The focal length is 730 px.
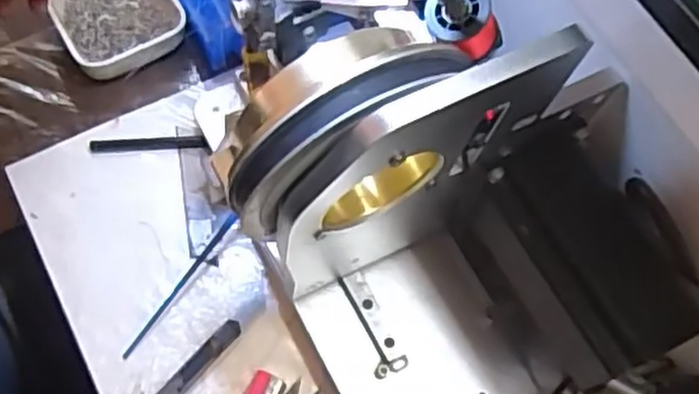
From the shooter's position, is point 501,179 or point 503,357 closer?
point 501,179

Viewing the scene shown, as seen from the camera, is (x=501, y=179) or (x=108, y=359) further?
(x=108, y=359)

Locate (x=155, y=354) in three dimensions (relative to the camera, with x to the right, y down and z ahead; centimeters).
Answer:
(-11.8, 9.6, 43.3)

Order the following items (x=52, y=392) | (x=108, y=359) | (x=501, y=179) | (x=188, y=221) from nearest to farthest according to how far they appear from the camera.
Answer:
1. (x=501, y=179)
2. (x=108, y=359)
3. (x=188, y=221)
4. (x=52, y=392)

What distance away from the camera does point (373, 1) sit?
33.5cm

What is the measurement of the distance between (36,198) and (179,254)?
105mm

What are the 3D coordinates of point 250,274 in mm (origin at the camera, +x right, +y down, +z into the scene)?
(-63, 49, 457)

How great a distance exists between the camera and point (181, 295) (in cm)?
44.7

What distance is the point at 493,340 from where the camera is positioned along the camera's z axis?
0.443 m

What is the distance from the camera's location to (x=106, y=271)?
1.473ft

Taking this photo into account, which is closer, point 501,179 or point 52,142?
point 501,179

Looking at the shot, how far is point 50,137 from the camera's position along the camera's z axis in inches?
18.84

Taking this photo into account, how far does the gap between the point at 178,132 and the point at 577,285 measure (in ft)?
0.900

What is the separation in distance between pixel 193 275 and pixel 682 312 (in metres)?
0.269

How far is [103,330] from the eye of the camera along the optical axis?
0.432 metres

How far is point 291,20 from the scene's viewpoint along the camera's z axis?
1.292ft

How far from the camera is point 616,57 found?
0.370 meters

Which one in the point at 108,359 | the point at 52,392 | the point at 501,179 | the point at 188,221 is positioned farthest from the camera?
the point at 52,392

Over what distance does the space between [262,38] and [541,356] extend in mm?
242

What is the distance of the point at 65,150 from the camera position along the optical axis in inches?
18.73

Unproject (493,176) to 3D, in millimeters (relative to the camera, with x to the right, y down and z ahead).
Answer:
(69, -10, 366)

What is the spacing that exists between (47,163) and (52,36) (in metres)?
0.103

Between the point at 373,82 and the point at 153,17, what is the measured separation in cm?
29.2
